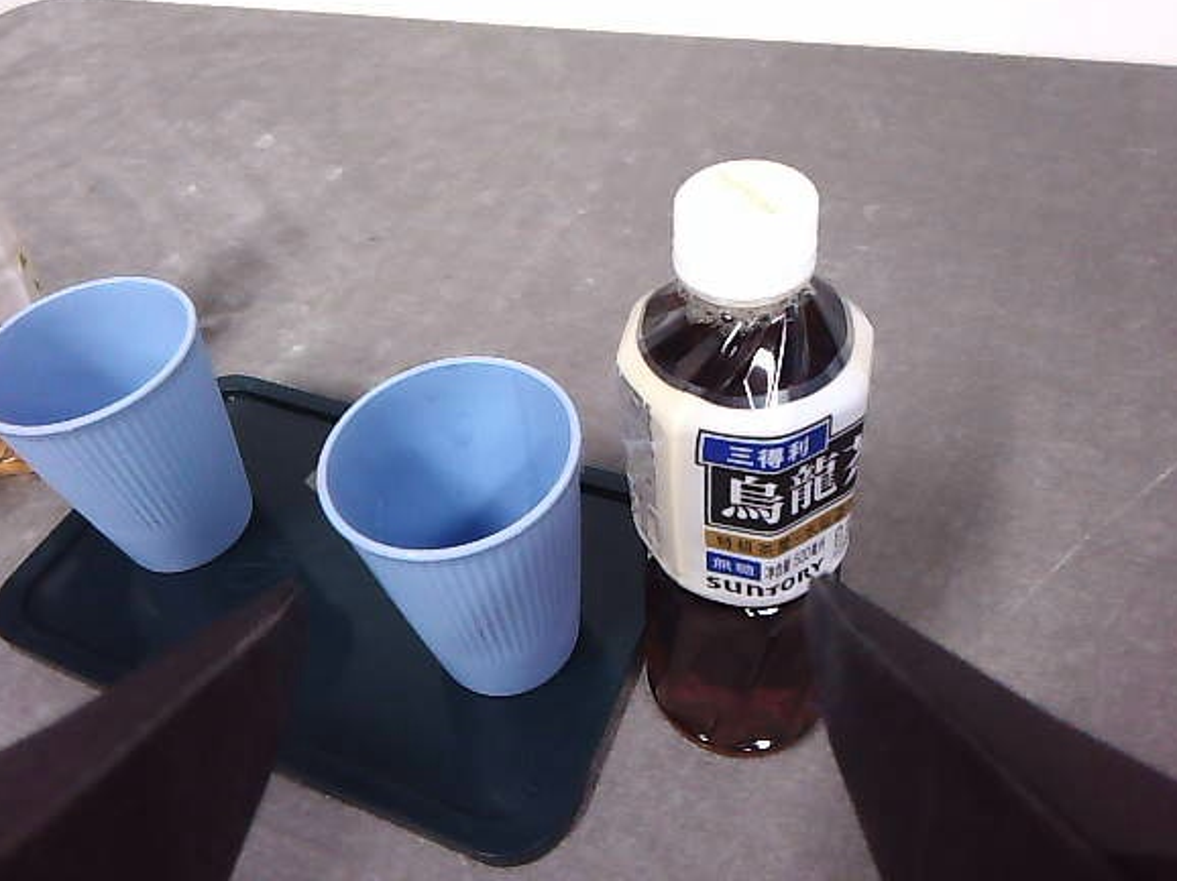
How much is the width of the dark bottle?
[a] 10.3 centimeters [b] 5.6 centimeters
b
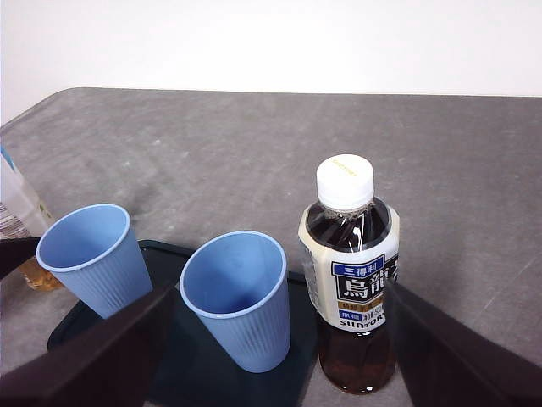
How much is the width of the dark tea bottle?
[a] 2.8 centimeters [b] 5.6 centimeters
b
